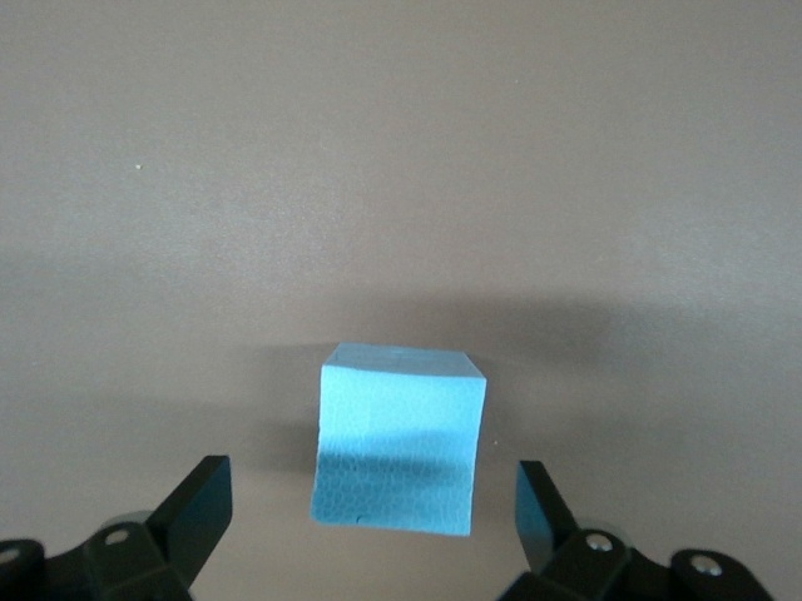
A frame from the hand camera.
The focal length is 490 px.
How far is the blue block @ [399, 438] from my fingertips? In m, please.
0.021 meters
